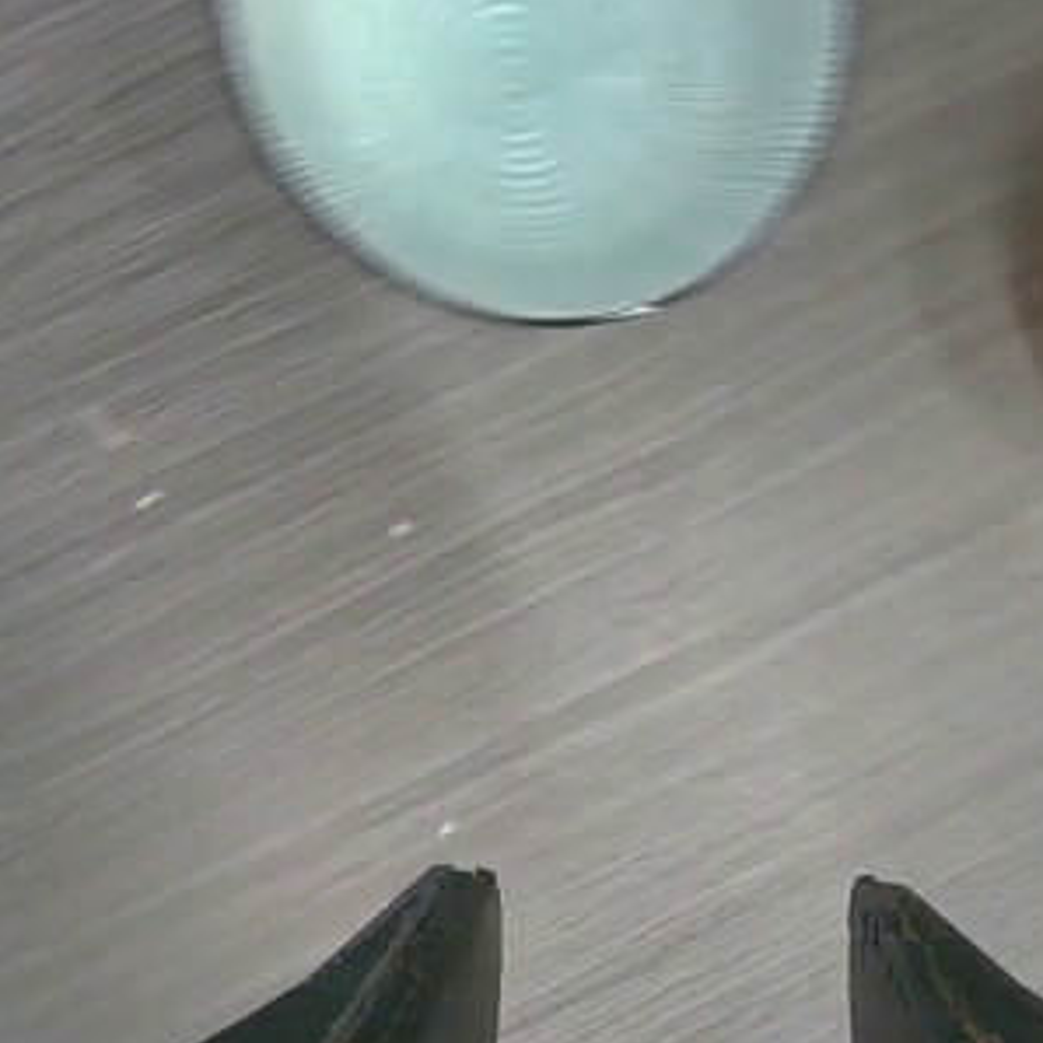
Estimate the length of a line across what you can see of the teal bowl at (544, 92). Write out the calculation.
Physical size: about 10.8 cm
Edges: (239, 101), (841, 101)
Size in pixels = 841 - 239 = 602 px
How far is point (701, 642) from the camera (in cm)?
33.7
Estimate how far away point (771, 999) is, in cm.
36.3
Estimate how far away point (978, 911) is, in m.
0.368
